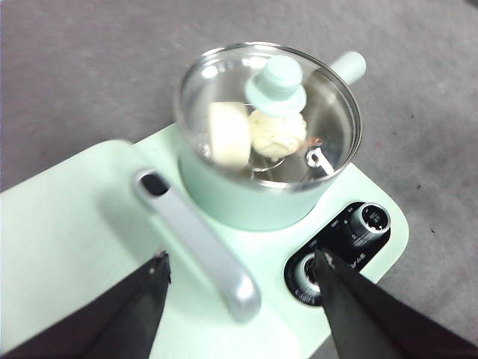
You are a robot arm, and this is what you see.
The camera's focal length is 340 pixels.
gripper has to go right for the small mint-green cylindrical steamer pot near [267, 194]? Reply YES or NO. YES
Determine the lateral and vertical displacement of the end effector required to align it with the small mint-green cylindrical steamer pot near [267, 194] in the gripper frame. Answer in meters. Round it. right: 0.02 meters / down: 0.03 meters
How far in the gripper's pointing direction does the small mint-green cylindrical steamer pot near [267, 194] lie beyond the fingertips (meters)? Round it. 0.13 meters
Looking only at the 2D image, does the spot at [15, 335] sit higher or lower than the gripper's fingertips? lower
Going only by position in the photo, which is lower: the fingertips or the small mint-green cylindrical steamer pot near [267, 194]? the fingertips
